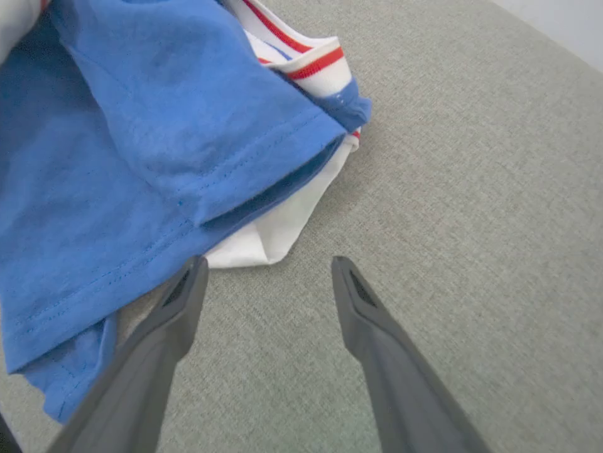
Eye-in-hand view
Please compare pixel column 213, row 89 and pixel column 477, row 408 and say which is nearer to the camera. Pixel column 213, row 89.
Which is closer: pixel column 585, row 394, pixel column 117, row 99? Pixel column 117, row 99.
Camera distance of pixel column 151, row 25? 4.4 in.
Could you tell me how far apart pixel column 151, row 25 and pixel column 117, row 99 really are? 1.3 in.
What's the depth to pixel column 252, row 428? 5.2 in.
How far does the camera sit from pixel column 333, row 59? 5.1 in.
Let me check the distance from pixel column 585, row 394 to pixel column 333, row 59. 7.3 in.
